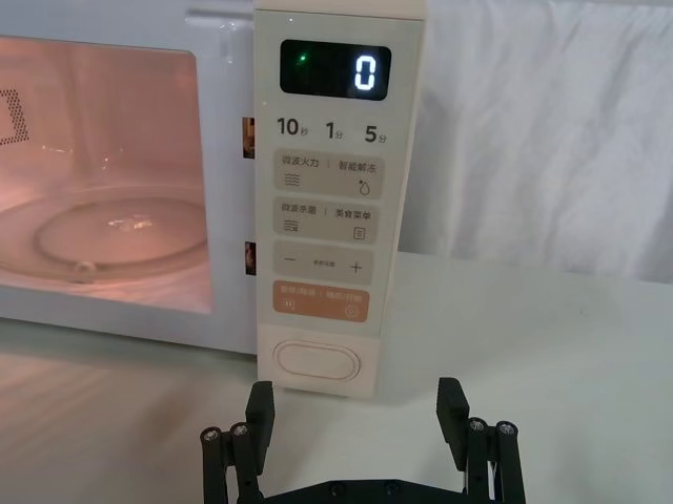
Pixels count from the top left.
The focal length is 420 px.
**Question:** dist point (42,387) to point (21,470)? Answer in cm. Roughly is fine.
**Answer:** From point (42,387) to point (21,470) it is 7 cm.

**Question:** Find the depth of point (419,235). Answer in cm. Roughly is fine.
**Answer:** Along the camera's viewing axis, point (419,235) is 61 cm out.

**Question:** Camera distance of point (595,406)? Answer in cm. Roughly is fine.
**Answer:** Relative to the camera, point (595,406) sits at a depth of 31 cm.

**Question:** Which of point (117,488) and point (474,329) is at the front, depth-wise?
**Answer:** Of the two, point (117,488) and point (474,329), the one nearest the camera is point (117,488).

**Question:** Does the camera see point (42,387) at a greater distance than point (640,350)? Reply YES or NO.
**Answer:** NO.

